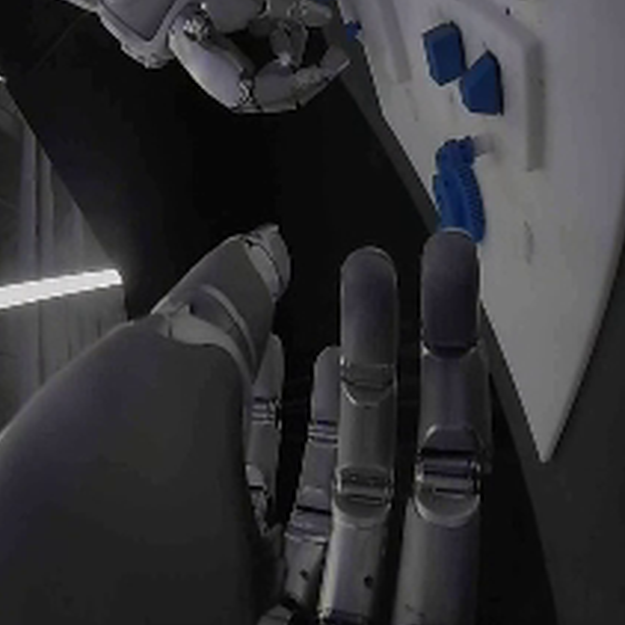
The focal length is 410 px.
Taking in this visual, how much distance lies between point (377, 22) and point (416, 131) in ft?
0.33

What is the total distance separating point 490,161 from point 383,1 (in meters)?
0.13

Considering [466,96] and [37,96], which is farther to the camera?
[37,96]

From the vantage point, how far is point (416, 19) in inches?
9.99

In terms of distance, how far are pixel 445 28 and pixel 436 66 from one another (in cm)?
1.7

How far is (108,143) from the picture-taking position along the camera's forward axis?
128.1cm

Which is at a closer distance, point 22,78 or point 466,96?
point 466,96

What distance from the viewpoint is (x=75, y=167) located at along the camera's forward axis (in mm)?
1331

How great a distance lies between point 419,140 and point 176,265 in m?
1.34

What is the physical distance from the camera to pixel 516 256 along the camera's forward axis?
233mm

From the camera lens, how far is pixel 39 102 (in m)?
1.17

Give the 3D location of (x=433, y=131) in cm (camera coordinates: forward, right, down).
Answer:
(32.1, 10.3, -11.5)

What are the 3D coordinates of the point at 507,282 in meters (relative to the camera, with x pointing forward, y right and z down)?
(0.259, 0.129, -0.017)

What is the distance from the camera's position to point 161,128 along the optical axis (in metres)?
1.24

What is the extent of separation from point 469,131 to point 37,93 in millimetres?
1494

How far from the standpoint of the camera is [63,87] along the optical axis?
114.6 cm

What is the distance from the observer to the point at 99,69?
3.685ft

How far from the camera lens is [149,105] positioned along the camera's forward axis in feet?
3.93

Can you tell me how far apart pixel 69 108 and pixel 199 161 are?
1.671 ft

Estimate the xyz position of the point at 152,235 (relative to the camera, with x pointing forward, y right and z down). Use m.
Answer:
(1.495, -0.617, -0.256)
